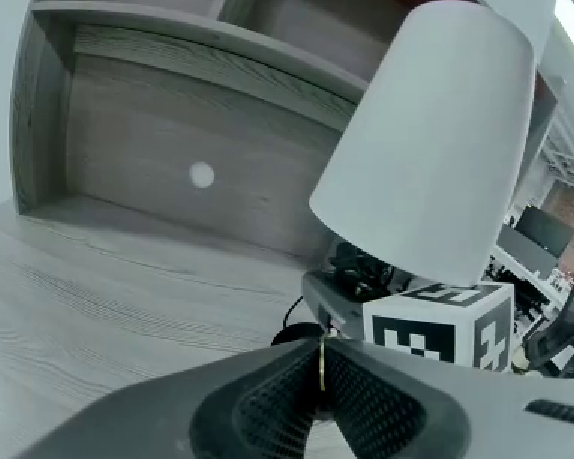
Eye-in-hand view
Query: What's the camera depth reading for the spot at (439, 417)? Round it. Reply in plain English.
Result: I'd say 4 centimeters.
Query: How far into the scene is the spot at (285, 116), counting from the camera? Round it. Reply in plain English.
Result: The spot at (285, 116) sits about 37 centimeters away.
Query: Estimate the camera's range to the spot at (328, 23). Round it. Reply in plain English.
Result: It's about 29 centimeters away.
